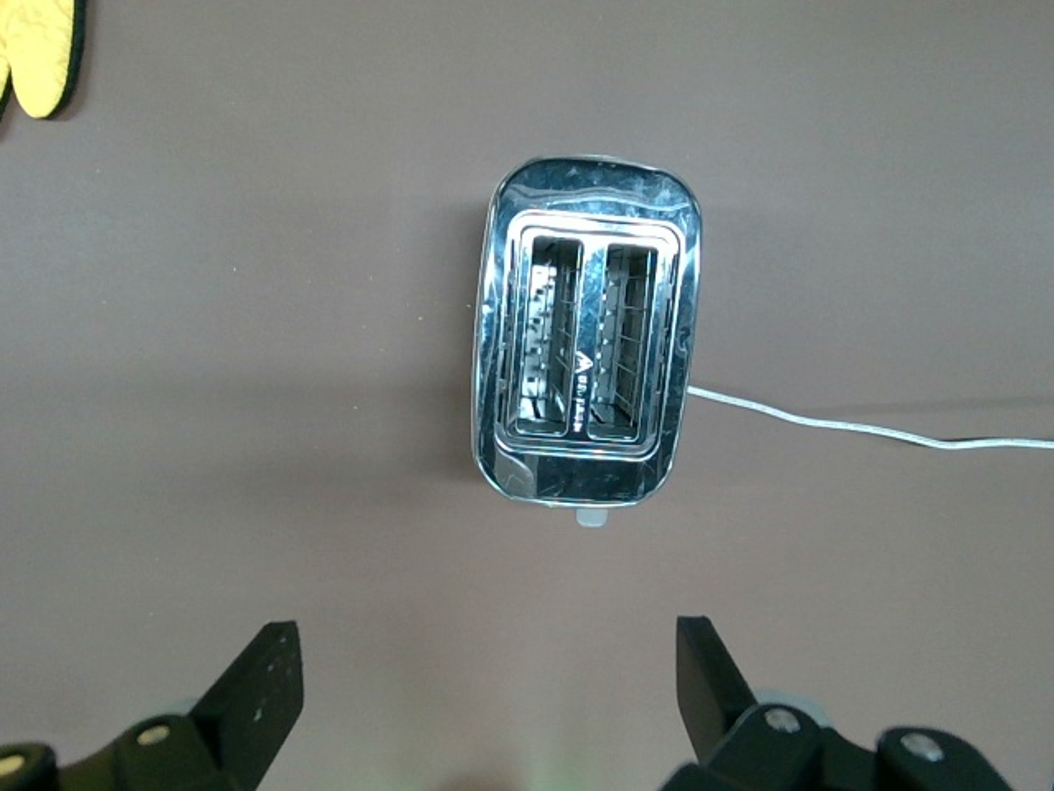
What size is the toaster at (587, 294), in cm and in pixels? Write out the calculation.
Physical span ≈ 24.4 cm
Endpoints: (572, 505), (597, 159)
Span in pixels = √((597 - 572)² + (505 - 159)²) = 347 px
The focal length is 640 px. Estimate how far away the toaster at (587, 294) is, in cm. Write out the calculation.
Distance = focal length · physical span / span in pixels = 640 · 24.4 / 347 = 45.0 cm
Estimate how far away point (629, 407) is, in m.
0.485
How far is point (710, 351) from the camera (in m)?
0.639
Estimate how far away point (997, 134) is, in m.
0.615
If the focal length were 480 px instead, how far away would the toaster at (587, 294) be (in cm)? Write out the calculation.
Distance = focal length · physical span / span in pixels = 480 · 24.4 / 347 = 33.8 cm
